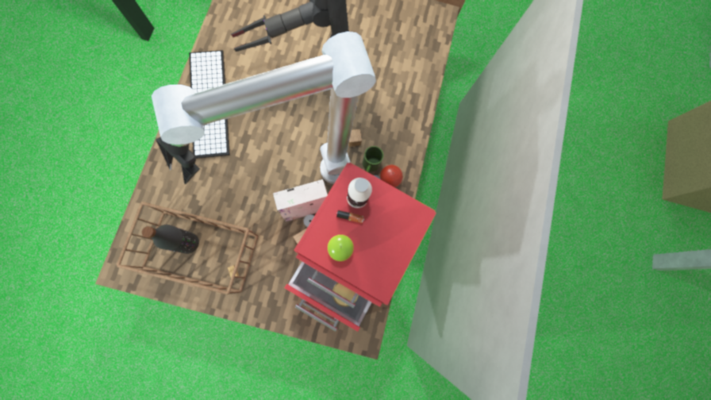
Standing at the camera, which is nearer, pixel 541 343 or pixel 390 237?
pixel 390 237

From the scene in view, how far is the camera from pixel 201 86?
1.428 meters

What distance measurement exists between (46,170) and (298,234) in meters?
1.755

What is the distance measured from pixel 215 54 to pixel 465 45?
65.74 inches

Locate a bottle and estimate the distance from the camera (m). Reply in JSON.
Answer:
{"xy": [172, 238], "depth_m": 1.118}

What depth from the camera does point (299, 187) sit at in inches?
45.63

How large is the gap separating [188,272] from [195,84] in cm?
70.6

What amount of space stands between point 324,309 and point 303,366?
113.7cm

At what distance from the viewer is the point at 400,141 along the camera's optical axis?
1450 millimetres

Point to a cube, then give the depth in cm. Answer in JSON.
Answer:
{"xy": [355, 138], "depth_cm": 139.0}

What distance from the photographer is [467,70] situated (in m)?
2.416

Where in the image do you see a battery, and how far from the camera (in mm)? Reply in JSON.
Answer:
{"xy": [350, 216], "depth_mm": 894}

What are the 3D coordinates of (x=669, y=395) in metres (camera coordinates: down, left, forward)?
(1.077, -1.728, 2.062)

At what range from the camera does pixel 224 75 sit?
4.747ft

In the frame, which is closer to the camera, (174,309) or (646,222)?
(174,309)

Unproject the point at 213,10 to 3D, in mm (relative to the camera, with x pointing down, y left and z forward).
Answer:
(-768, 575, 1519)

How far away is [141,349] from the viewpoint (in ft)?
6.364

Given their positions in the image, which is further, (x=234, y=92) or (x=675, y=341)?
(x=675, y=341)

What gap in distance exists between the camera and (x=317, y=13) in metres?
1.164

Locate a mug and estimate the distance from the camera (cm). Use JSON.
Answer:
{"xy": [372, 157], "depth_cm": 142.5}

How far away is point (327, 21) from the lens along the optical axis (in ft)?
3.973
